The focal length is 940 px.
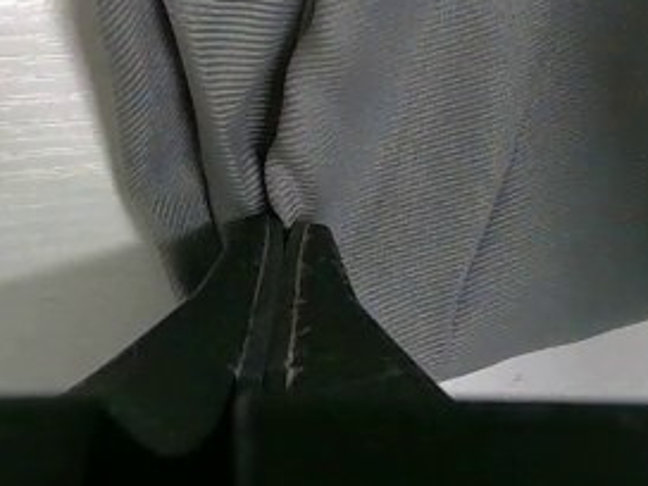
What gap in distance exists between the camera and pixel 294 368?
0.089 meters

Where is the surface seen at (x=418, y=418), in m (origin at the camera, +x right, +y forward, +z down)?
(0.003, 0.035, 0.006)

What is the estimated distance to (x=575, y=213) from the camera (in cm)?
18.3

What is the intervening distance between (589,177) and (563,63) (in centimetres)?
2.5

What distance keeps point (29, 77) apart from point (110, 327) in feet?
0.136

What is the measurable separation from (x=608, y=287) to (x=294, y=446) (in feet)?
0.556

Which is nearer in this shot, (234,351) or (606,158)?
(234,351)

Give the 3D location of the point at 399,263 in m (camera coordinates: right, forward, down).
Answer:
(0.013, 0.165, 0.003)

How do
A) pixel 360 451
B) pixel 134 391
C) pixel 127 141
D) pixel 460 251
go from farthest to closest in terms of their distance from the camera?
pixel 460 251 > pixel 127 141 > pixel 134 391 > pixel 360 451

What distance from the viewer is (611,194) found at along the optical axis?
0.186m

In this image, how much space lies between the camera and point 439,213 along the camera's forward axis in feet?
0.543

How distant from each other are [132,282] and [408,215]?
4.8 cm

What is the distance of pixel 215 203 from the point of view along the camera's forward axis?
0.482 feet

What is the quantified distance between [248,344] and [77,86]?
0.183ft

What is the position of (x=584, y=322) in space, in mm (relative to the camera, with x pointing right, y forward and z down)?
(53, 194, 16)

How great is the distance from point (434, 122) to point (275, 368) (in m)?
0.080

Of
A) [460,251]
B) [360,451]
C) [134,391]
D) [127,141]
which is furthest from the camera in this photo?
[460,251]

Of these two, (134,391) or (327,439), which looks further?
(134,391)

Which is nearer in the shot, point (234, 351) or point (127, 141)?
point (234, 351)

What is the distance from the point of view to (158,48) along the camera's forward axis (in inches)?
5.22

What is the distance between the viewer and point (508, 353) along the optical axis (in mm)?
186

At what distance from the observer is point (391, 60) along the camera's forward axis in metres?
0.150

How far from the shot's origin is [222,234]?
14.9 centimetres
